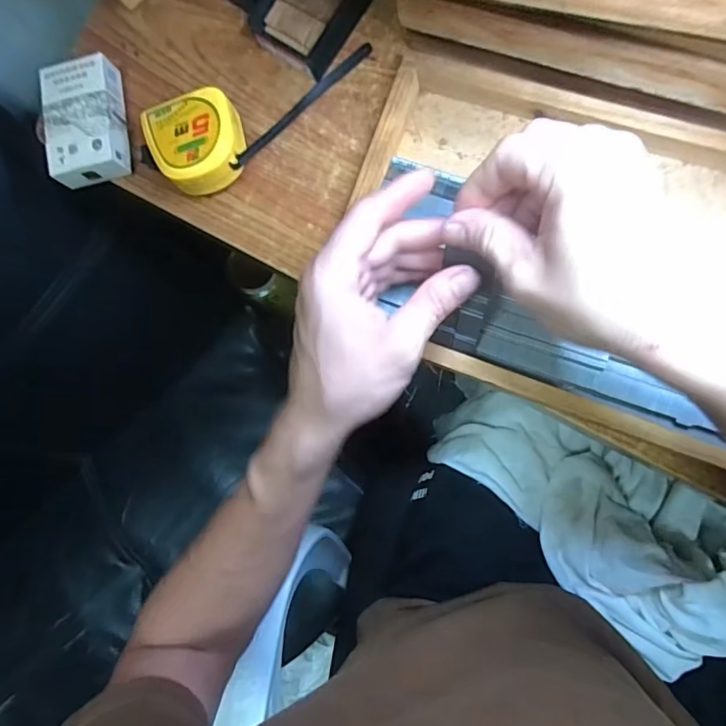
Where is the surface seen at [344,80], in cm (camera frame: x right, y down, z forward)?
(-1.2, -21.4, 41.4)

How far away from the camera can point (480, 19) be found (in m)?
0.337

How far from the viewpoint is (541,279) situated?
0.226m

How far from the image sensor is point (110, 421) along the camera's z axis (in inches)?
30.57

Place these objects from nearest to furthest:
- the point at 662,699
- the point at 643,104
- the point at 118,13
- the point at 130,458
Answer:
1. the point at 643,104
2. the point at 662,699
3. the point at 118,13
4. the point at 130,458

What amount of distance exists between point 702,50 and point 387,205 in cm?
19.7

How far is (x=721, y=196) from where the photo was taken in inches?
12.91

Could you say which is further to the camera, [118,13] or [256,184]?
[118,13]

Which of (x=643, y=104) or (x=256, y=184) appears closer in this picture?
(x=643, y=104)

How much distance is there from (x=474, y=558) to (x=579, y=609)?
11.4 cm

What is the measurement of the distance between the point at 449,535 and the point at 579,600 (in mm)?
146

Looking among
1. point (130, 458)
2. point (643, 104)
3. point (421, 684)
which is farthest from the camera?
point (130, 458)

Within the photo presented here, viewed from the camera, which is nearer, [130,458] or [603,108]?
[603,108]

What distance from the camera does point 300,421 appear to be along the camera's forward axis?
28.4 centimetres

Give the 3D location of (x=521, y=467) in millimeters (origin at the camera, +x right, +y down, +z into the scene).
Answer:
(166, 110, 503)

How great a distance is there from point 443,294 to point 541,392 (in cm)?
10.2

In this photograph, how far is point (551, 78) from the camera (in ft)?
1.128

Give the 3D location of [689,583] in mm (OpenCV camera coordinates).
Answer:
(277, 187, 385)

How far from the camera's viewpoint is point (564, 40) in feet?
1.040

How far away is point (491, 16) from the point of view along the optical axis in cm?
33.1

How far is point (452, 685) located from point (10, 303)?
2.495 ft

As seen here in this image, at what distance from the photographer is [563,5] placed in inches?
10.43

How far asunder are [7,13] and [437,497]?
0.673 metres
